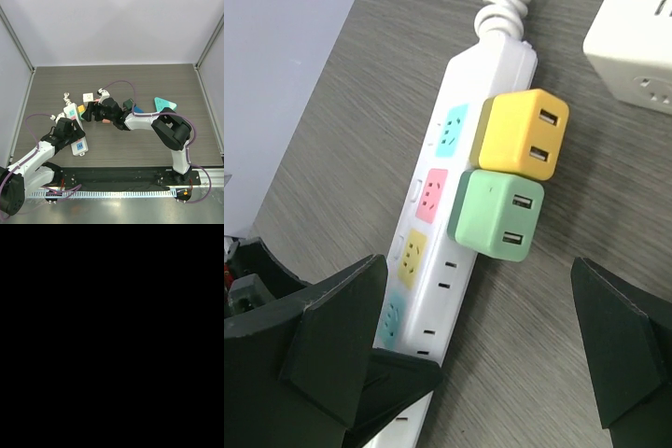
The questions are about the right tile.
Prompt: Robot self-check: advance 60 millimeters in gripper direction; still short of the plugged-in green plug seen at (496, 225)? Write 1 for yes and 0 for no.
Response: 0

